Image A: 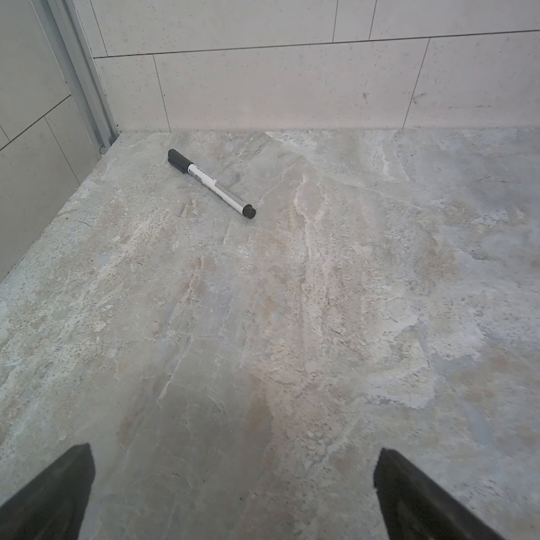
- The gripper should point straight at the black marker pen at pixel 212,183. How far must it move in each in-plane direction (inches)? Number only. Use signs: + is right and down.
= -0.7, -1.5
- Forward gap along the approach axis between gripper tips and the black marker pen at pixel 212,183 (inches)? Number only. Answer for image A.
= 9.8
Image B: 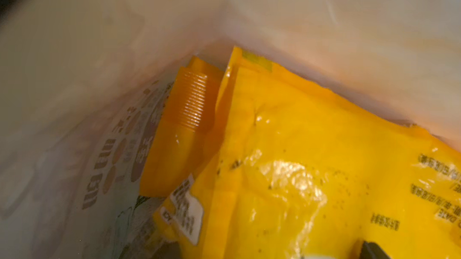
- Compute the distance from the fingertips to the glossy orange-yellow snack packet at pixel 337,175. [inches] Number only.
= 1.4
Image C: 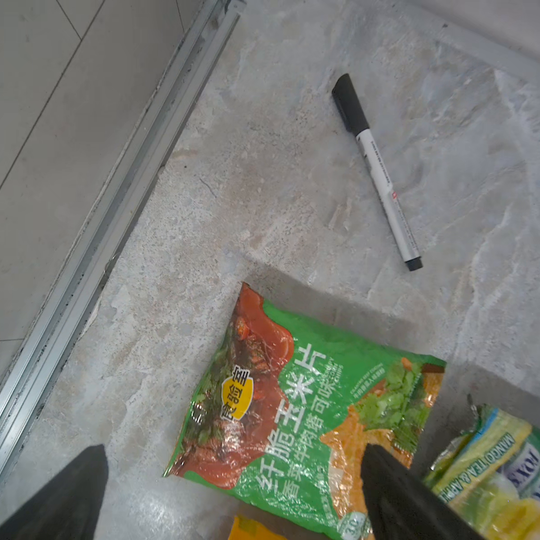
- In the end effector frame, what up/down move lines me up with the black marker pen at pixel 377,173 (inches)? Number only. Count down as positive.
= -2.3
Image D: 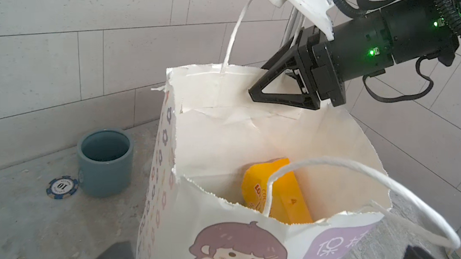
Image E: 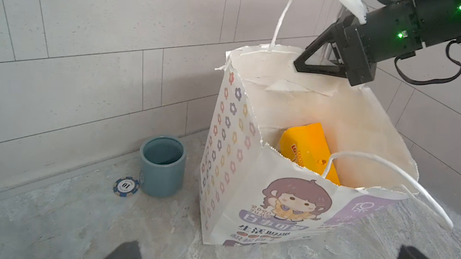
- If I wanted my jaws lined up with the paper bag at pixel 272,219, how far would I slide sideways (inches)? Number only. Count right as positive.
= +0.3
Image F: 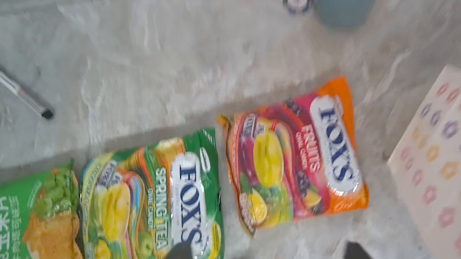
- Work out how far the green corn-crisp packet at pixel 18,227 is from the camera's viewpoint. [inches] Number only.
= 11.9
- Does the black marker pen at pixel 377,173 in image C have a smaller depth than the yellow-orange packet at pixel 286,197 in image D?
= yes
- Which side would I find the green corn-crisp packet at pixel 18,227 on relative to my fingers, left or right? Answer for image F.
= left
